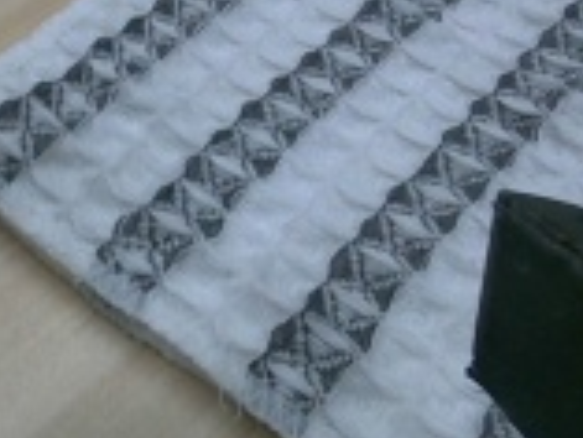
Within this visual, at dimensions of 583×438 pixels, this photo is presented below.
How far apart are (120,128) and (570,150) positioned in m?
0.092

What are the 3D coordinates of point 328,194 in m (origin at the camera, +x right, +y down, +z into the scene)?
(0.006, -0.005, 0.162)

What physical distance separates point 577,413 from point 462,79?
10.9 centimetres

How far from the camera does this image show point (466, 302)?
15.6 centimetres

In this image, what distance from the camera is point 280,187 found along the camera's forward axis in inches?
6.32

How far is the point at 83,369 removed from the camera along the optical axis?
0.134m

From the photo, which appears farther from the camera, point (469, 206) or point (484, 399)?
point (469, 206)

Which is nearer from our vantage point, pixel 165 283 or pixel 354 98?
pixel 165 283

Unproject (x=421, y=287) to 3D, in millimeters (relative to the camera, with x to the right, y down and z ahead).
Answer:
(22, 12, 155)

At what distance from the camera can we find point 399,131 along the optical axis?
0.173 meters

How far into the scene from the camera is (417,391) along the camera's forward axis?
0.144m

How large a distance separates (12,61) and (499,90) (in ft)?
0.343

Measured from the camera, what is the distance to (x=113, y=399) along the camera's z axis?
0.434ft

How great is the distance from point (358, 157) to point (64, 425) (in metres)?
0.078

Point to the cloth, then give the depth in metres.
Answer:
(421,83), 0.182 metres

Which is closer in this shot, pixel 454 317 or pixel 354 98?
pixel 454 317

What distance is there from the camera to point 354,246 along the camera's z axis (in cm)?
15.7

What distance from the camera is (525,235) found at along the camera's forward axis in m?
0.094
